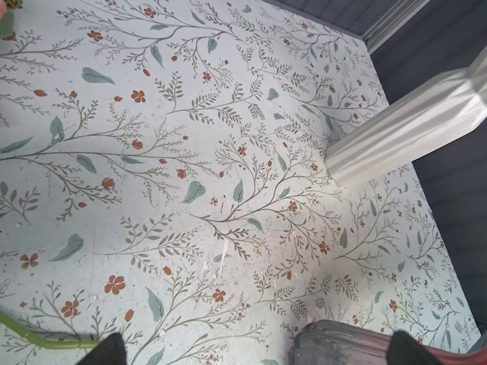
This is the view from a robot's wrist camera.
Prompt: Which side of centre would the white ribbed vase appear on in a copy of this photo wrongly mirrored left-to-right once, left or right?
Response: Left

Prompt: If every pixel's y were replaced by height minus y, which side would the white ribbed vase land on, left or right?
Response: Right

